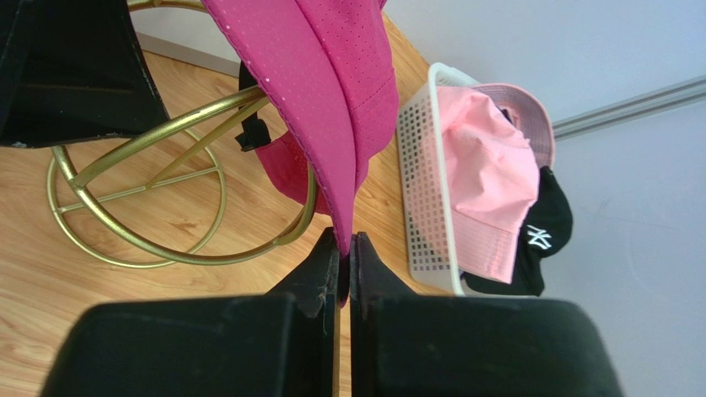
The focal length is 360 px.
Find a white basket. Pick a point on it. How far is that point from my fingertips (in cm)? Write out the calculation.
Where the fingertips would meet: at (346, 238), depth ≈ 14.9 cm
White basket: at (422, 164), depth ≈ 51.6 cm
Ahead = object depth − fingertip depth = 51.6 − 14.9 = 36.7 cm
Right of the fingertips ≈ 10.8 cm
Down from the fingertips ≈ -6.4 cm
Straight-line distance = √(ahead² + right² + down²) = √(36.7² + 10.8² + (-6.4)²) = 38.8 cm
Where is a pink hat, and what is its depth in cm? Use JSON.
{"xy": [496, 156], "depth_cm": 44.4}
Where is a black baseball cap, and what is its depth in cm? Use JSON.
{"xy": [547, 225], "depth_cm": 47.7}
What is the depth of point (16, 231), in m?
0.26
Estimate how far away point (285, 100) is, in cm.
9.1
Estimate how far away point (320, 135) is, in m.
0.10
